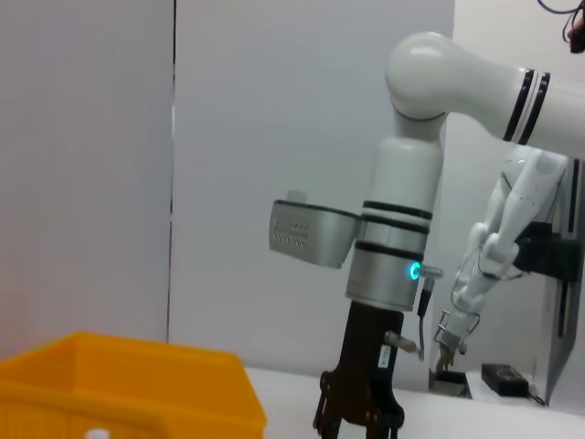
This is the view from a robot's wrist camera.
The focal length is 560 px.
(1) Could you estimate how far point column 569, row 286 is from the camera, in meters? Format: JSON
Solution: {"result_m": 1.838}
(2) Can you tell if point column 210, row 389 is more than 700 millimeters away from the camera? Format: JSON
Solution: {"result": false}
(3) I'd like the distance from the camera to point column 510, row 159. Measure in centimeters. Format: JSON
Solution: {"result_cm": 190.5}
